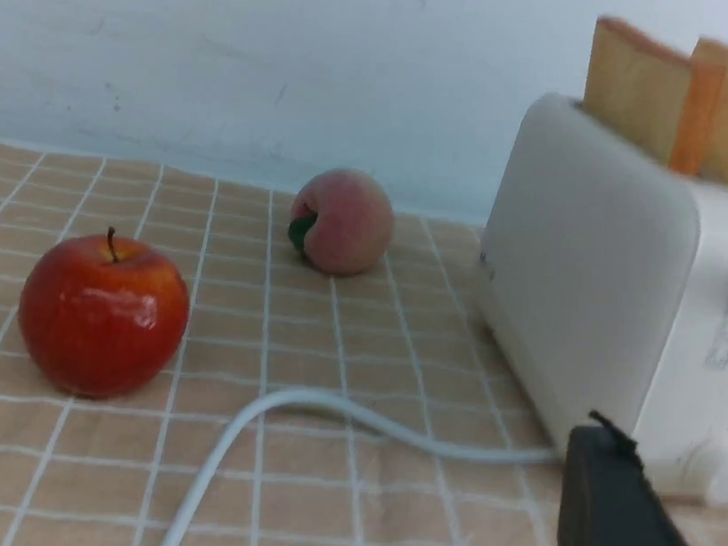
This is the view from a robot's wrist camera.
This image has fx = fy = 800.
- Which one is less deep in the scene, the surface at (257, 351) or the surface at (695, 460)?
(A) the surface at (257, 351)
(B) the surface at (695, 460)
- B
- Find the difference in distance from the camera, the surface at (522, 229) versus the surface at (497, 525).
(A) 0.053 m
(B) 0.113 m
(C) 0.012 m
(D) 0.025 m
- B
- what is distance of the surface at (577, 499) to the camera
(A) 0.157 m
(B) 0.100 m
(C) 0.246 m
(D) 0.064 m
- B
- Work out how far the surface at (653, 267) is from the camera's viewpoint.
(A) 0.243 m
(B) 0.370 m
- B
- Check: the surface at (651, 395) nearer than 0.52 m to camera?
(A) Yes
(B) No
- A
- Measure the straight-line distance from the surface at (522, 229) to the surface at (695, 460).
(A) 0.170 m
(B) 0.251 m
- A
